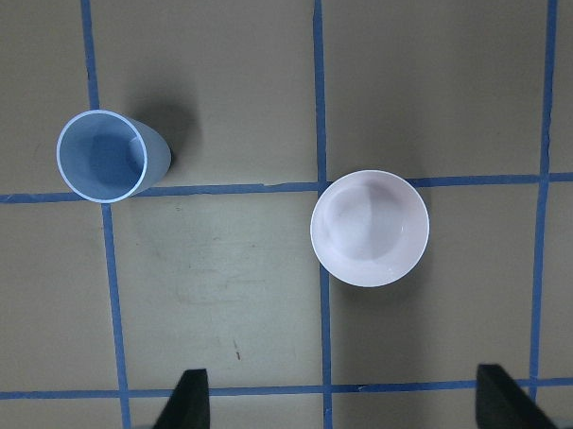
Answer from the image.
**To center the cup @ x=112, y=156 on the gripper's axis, what sideways and vertical motion is required? Use centimeters. Digits only. Use signs: + is right and down.**
[-21.4, -8.8]

**what's the forward distance to the cup @ x=112, y=156 from the fingertips along the gripper's pointing direction
Use centimeters. Digits only.**
30.3

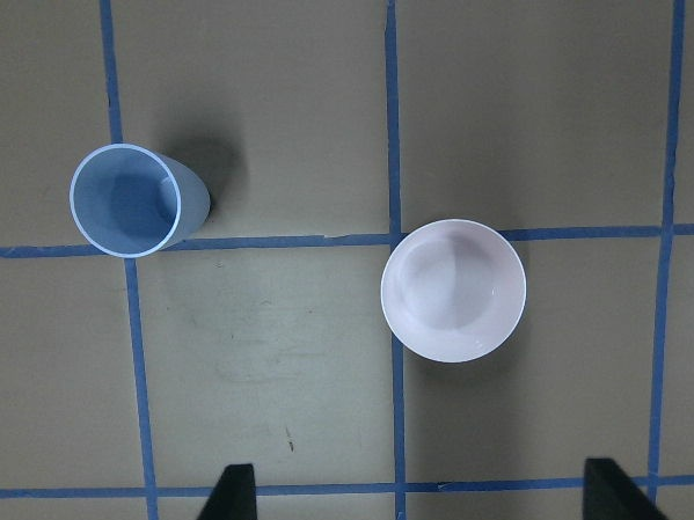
**To center the cup @ x=137, y=202 on the gripper's axis, what sideways and vertical motion is required? Use centimeters. Digits only. Count right and down as positive.**
[-21.4, -8.9]

**what's the forward distance to the cup @ x=137, y=202 from the fingertips along the gripper's pointing direction
Use centimeters. Digits only.**
30.3

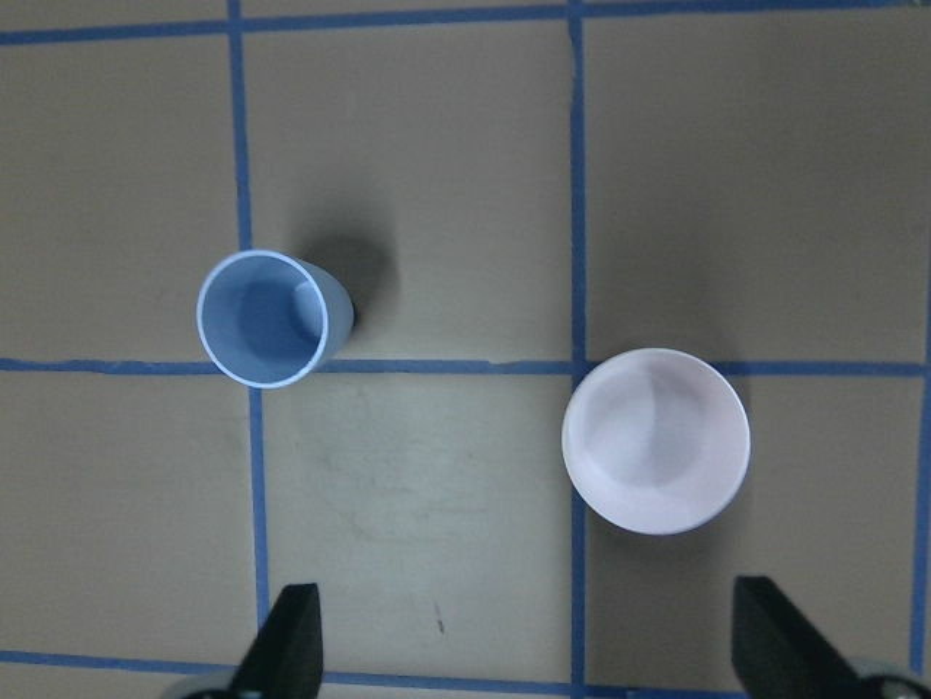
**To center the cup @ x=277, y=313 on the gripper's axis, what sideways and vertical motion is required? Use centimeters. Digits only. Positive means right and down.**
[-15.2, -4.8]

**what's the forward distance to the cup @ x=277, y=313 from the fingertips along the gripper's pointing direction
Use centimeters. Digits only.**
32.8

